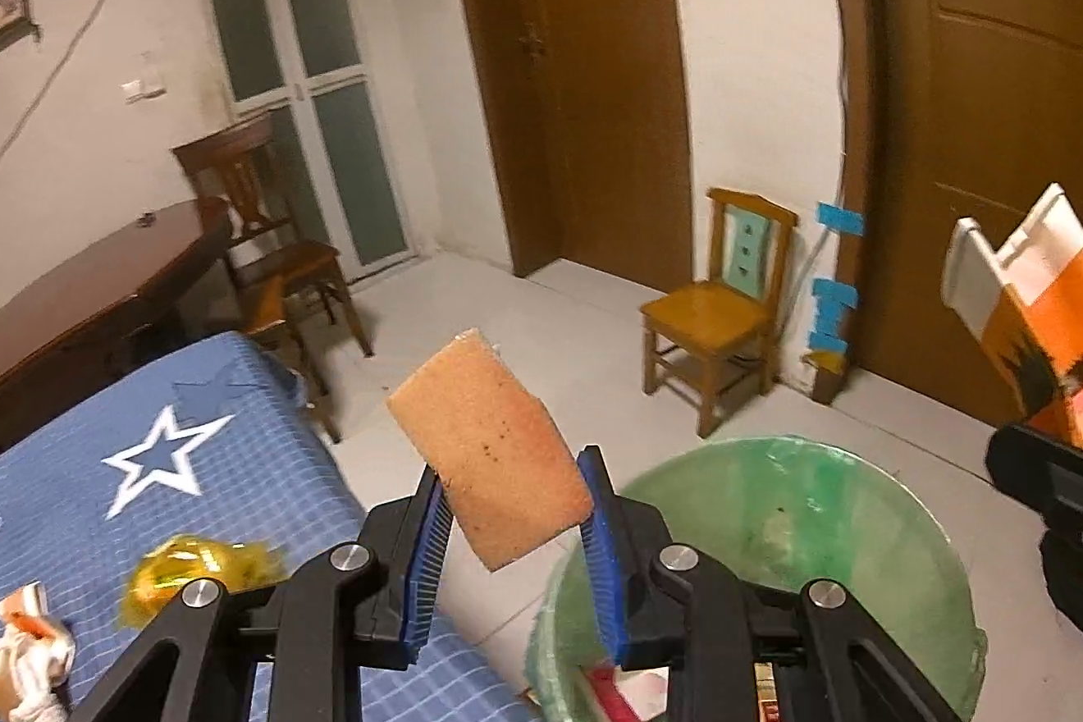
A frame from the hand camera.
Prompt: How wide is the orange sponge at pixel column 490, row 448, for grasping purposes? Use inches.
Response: 1.0 in

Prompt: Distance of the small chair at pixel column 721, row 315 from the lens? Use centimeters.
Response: 110.4 cm

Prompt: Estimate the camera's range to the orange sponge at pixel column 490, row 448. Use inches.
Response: 3.9 in

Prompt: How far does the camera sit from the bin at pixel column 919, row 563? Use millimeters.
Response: 189 mm

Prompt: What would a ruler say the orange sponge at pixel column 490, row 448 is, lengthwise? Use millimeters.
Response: 46 mm

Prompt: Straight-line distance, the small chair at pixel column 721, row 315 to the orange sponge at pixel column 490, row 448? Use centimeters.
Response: 111.8 cm

